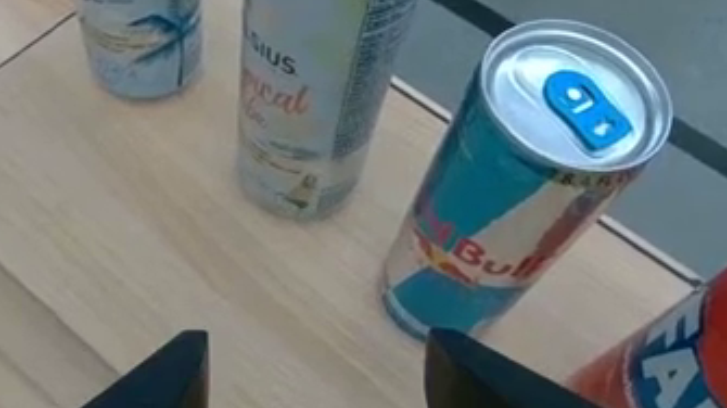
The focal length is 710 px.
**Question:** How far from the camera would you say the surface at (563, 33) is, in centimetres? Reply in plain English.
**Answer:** Seen from the camera, the surface at (563, 33) lies at a depth of 21.1 cm.

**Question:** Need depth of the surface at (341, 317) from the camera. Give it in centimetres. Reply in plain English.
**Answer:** The distance from the camera to the surface at (341, 317) is 30.3 cm.

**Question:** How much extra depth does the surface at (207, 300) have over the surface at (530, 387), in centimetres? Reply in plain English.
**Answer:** The range offset of the surface at (207, 300) beyond the surface at (530, 387) is 21.0 cm.

